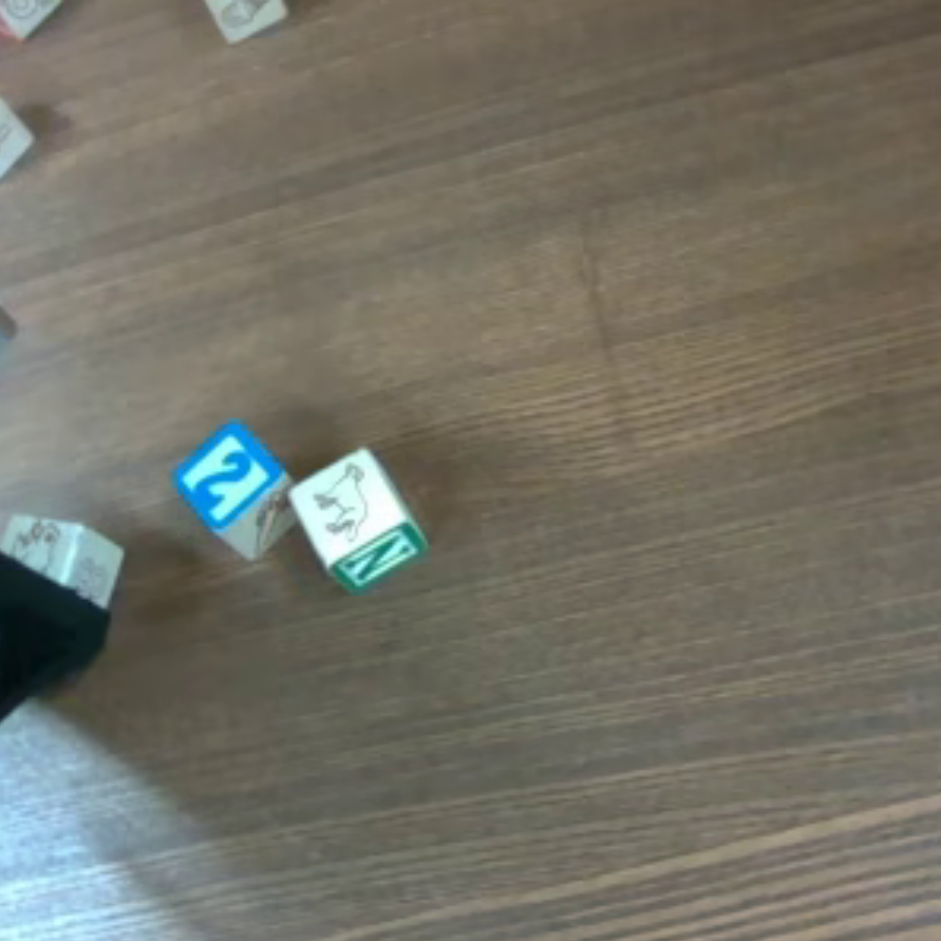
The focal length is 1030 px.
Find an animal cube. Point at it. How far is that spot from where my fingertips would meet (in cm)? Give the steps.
Where the fingertips would meet: at (468, 831), depth ~ 9.5 cm
Animal cube: at (350, 508), depth ~ 32.0 cm
Forward = object depth - fingertip depth = 32.0 - 9.5 = 22.5 cm
Right of the fingertips ~ -3.7 cm
Down from the fingertips ~ -1.8 cm
Total distance = sqrt(forward**2 + right**2 + down**2) = sqrt(22.5**2 + (-3.7)**2 + (-1.8)**2) = 22.9 cm
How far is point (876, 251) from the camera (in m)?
0.354
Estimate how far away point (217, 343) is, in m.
0.392
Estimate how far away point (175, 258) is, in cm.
41.3
